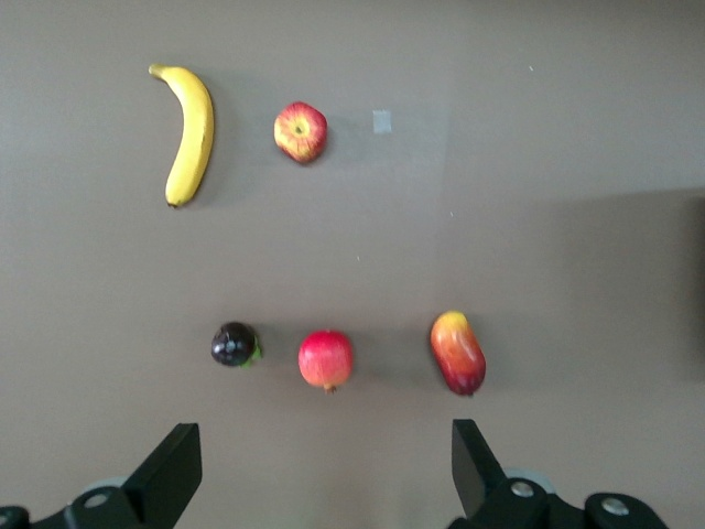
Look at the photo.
How far ahead of the fingertips, along the approach axis, is the apple @ (300,123)? Give it in centimetres. Answer in JSON. -> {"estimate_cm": 39}
Which way and how far, horizontally and vertically, to line the fingers up with the apple @ (300,123)? Give it in centimetres. Answer in JSON. Use signs: + is left and down. -> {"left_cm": 6, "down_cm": -21}
